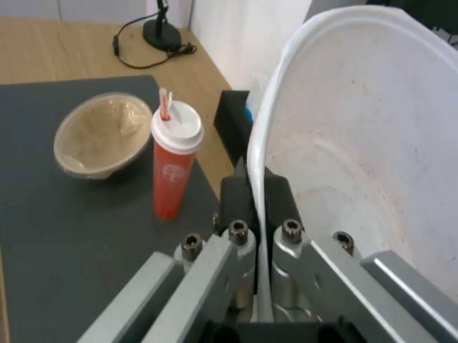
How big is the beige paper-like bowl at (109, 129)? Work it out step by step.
Actual size ≈ 21.5 cm
Opposite edges: (59, 165), (146, 104)
Size in pixels = √((146 - 59)² + (165 - 104)²) = 106 px
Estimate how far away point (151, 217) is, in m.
0.496
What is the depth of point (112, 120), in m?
0.547
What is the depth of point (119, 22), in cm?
123.3
